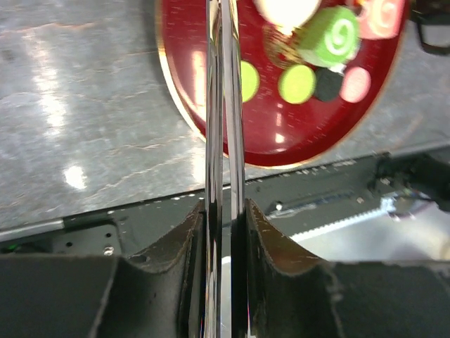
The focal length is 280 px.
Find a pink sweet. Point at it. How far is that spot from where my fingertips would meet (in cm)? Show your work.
Where the fingertips would meet: at (225, 206), depth ≈ 14.9 cm
Pink sweet: at (356, 79), depth ≈ 35.8 cm
Forward = object depth − fingertip depth = 35.8 − 14.9 = 20.9 cm
Right of the fingertips ≈ 16.9 cm
Down from the fingertips ≈ -13.8 cm
Total distance = √(forward² + right² + down²) = √(20.9² + 16.9² + (-13.8)²) = 30.2 cm
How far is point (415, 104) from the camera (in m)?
0.440
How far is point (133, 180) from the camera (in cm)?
30.7
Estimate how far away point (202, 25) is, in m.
0.266
